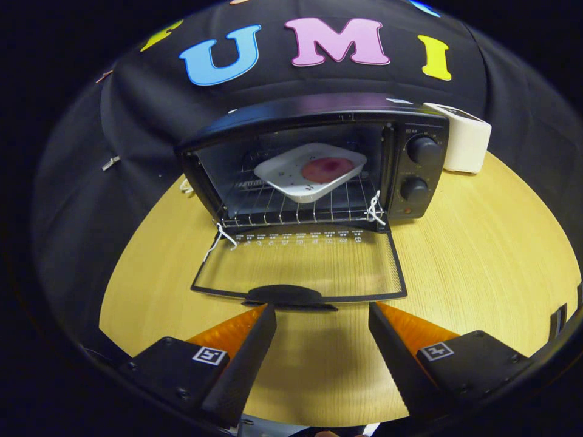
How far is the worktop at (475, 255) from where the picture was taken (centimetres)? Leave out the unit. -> 19.6
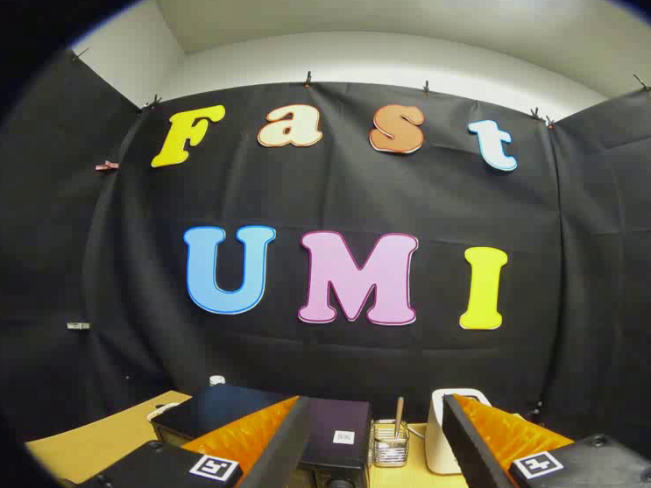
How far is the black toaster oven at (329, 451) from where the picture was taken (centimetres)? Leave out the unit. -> 27.7
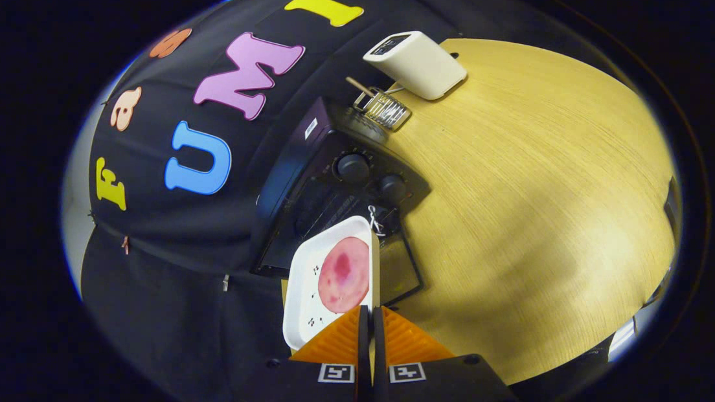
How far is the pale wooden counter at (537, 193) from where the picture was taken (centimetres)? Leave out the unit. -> 18.7
